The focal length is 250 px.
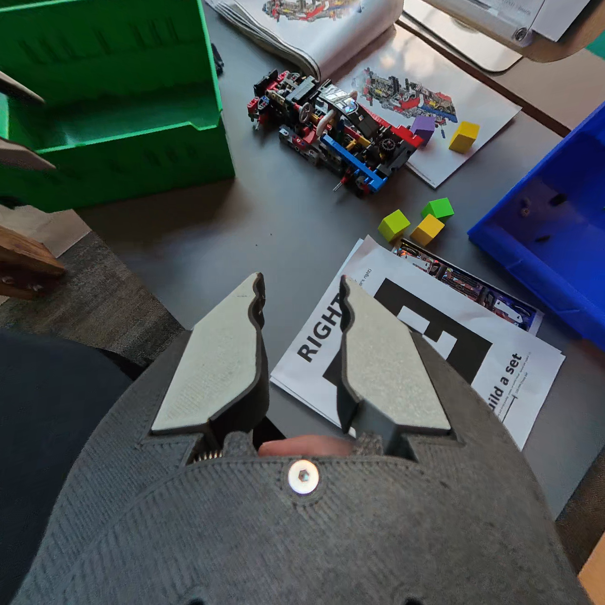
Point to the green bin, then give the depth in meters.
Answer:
[131, 157], 0.290 meters

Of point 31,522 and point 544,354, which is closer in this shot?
point 31,522

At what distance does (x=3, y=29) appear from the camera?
0.309 metres

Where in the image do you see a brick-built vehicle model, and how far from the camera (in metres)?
(334, 131), 0.347 metres

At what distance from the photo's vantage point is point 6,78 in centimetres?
21.5

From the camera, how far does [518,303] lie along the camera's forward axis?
32.4 centimetres

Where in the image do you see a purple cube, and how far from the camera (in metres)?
(422, 127), 0.352 metres

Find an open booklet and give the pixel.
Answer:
(311,26)

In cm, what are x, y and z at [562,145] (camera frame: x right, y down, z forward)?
(26.1, -15.8, 25.5)

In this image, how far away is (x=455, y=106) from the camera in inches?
15.34

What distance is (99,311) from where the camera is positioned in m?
1.034

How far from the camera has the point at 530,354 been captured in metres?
0.307

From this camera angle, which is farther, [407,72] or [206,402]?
[407,72]

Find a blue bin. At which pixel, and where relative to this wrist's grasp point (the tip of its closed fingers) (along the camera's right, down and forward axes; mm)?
(540, 245), offset (318, -62, 187)

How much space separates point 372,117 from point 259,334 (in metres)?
0.365

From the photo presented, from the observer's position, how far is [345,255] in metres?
0.342

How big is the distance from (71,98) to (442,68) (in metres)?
0.579

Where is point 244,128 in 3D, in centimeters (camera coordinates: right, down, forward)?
(-8.9, -26.8, 39.0)

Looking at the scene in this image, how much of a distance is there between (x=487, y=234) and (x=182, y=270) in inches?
14.98

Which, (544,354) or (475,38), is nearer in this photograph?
(544,354)

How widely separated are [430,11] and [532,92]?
22.3cm

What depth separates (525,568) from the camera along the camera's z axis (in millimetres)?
39

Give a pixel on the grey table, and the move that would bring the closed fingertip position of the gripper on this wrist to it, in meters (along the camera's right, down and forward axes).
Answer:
[229, 229], offset (-0.101, -0.088, 0.199)
